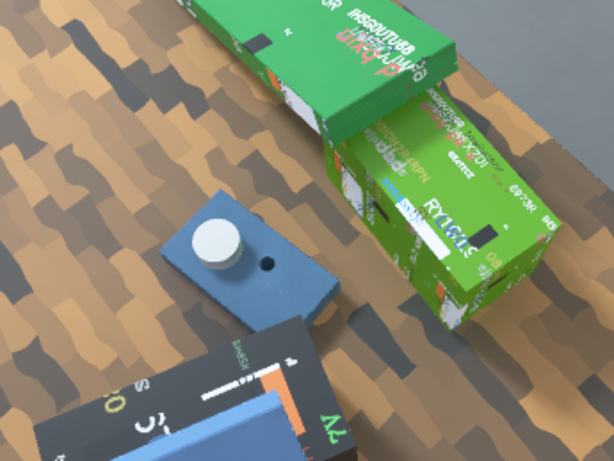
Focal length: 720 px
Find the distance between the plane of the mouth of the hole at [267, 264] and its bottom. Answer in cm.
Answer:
0.9 cm
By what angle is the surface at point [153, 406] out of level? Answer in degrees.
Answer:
0 deg
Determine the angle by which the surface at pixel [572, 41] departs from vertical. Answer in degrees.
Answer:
0 deg
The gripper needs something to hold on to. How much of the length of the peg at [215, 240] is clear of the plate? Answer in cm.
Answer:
0.9 cm
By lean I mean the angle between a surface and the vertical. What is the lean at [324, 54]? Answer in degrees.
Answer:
70 deg
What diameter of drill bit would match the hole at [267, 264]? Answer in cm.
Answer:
0.7 cm
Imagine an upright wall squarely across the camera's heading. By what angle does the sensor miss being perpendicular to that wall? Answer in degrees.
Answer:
24 deg
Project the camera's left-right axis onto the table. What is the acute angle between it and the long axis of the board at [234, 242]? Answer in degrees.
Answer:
41 deg
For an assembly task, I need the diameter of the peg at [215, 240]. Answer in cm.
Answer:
2.0 cm
